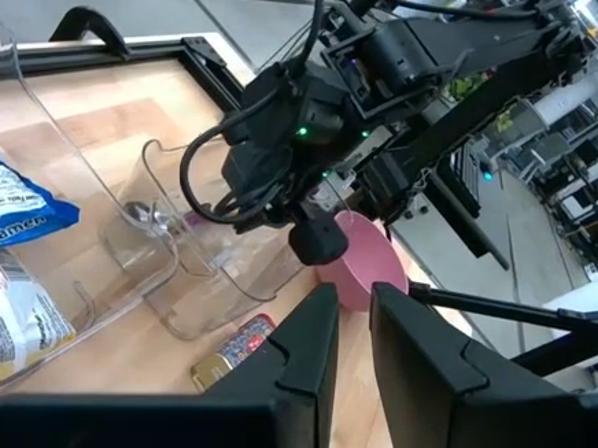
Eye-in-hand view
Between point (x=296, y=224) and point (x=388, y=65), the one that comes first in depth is point (x=388, y=65).
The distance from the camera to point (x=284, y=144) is 35 centimetres.
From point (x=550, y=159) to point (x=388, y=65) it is 478 centimetres.
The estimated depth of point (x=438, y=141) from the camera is 60 centimetres.
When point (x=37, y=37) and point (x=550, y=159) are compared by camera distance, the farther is point (x=550, y=159).
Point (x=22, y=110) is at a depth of 43 centimetres.
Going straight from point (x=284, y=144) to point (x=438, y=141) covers 32 centimetres.
